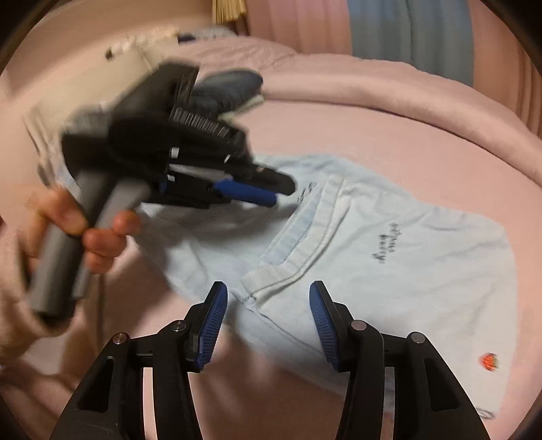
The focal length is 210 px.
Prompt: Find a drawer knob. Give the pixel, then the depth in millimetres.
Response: no drawer knob in view

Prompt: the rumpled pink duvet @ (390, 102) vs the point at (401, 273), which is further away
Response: the rumpled pink duvet @ (390, 102)

